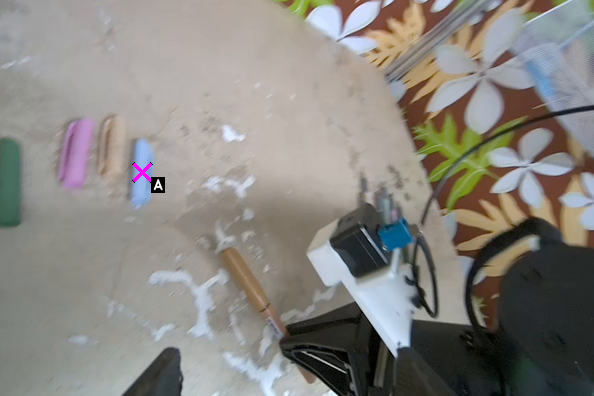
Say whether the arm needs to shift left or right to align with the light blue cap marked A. Left
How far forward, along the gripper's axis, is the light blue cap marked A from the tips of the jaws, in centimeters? 18.6 cm
